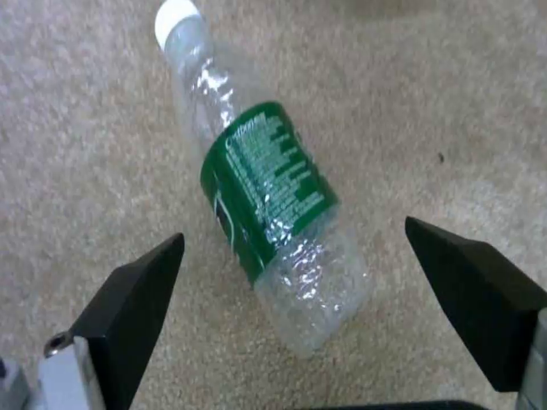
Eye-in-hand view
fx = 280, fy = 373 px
<question>What's the z-distance of the spot at column 29, row 154 from the camera, in inches? Use a full sentence.</question>
<answer>The spot at column 29, row 154 lies at roughly 7.2 inches from the camera.</answer>
<question>Report the point-to-point distance between the spot at column 29, row 154 and the spot at column 515, row 35. [inches] Use a full sentence.</question>
<answer>As the crow flies, the spot at column 29, row 154 to the spot at column 515, row 35 is 15.6 inches.</answer>
<question>How far away does the spot at column 515, row 35 sit from the point where this was shot, in inches? Use a full sentence.</question>
<answer>The camera is separated from the spot at column 515, row 35 by 9.9 inches.</answer>
<question>The spot at column 477, row 168 and the spot at column 503, row 148: distance, in inches? Use a full sentence.</question>
<answer>The distance of the spot at column 477, row 168 from the spot at column 503, row 148 is about 1.1 inches.</answer>
<question>Report the depth value at the spot at column 477, row 168. [inches] Use a full sentence.</question>
<answer>The spot at column 477, row 168 appears at a camera distance of 8.4 inches.</answer>
<question>What's the length of the vector from the spot at column 487, row 203 to the spot at column 383, row 370, in inches? Reply in plain English.</question>
<answer>Straight-line distance, the spot at column 487, row 203 to the spot at column 383, row 370: 4.9 inches.</answer>
